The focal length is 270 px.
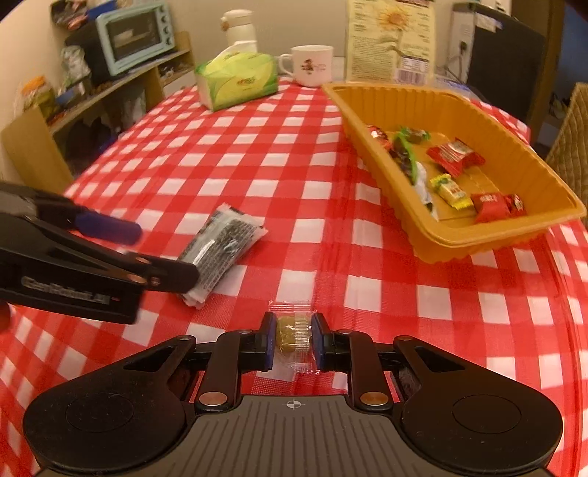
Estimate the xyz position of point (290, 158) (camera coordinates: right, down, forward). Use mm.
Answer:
(-3, -111, 308)

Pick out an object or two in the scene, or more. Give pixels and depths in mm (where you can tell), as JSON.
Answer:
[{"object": "standing paper bag", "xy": [391, 40], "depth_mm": 414}, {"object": "toaster oven", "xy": [134, 33]}, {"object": "small clear-wrapped brown candy", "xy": [290, 332]}, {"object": "orange tray", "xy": [474, 239], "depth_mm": 134}, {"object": "black-and-clear snack packet", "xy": [220, 252]}, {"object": "green tissue box", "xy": [237, 79], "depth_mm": 403}]

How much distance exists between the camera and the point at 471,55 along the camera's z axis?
58.9 cm

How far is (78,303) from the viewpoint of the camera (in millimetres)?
70

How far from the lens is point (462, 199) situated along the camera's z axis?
0.235m

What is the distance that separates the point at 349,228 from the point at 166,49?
1.380m

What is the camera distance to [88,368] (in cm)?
16.0

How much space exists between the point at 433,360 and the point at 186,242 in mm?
219

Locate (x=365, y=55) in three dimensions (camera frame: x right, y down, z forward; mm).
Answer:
(149, -409, 445)

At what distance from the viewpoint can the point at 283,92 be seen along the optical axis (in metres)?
0.458

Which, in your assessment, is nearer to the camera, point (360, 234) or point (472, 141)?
point (360, 234)

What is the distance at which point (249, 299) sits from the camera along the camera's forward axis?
195mm

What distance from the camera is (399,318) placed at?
17.6 cm

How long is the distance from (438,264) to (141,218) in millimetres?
292

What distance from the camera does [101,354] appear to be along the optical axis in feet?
0.553

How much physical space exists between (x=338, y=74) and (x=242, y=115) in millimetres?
299

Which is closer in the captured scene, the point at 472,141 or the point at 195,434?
the point at 195,434

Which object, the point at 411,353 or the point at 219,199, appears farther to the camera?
the point at 219,199
